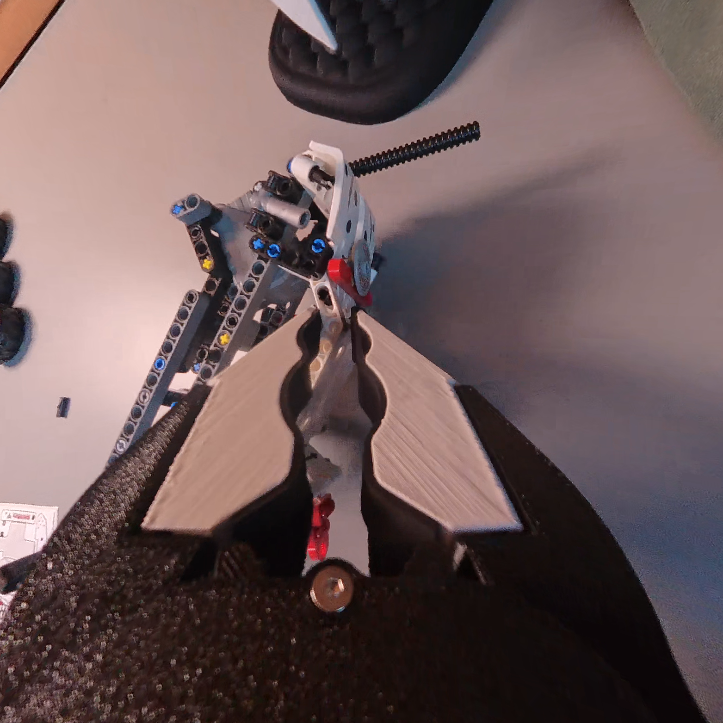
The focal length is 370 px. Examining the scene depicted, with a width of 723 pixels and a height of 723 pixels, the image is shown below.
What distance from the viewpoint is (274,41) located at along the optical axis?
223 millimetres

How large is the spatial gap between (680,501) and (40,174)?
52.2cm

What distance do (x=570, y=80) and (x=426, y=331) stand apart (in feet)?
0.439

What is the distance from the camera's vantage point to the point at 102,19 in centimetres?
32.8

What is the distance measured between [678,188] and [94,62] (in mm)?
460

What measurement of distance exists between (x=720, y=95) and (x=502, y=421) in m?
0.153

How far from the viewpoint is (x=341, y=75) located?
0.201m

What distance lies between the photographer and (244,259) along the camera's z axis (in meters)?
0.156

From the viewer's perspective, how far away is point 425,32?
18.5 cm

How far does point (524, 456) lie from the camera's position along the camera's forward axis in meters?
0.080

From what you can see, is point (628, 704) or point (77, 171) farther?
point (77, 171)

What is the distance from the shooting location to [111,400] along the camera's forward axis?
26.7 cm

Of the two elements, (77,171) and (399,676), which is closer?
(399,676)

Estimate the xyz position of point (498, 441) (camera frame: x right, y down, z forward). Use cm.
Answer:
(2.9, 1.7, 8.3)

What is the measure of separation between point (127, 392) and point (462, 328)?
235 mm

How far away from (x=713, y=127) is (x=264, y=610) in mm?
217

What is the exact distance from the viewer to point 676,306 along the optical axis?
0.153m

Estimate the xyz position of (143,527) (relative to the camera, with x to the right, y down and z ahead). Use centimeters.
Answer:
(-3.8, 2.8, 6.3)

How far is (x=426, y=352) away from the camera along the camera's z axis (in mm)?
187

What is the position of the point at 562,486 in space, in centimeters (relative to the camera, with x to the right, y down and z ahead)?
(3.8, 2.4, 7.3)
